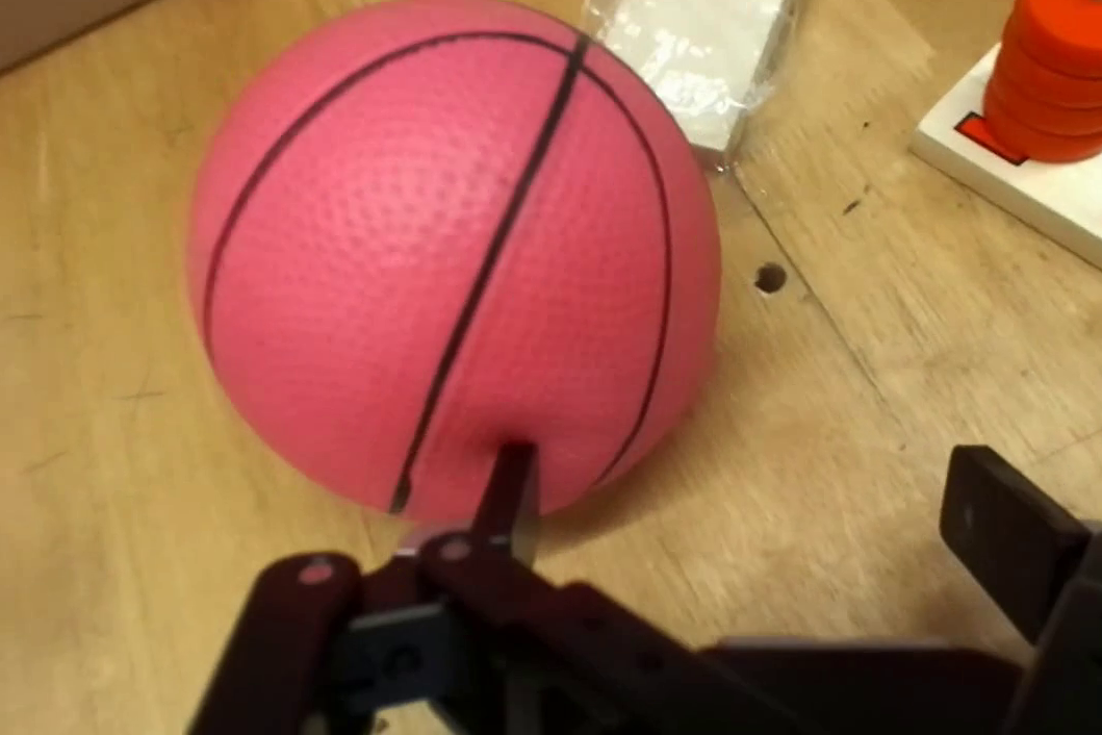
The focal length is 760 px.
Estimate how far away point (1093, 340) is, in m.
0.203
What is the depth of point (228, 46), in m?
0.316
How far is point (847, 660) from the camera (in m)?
0.094
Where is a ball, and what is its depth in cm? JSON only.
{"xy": [456, 254], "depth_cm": 13.6}
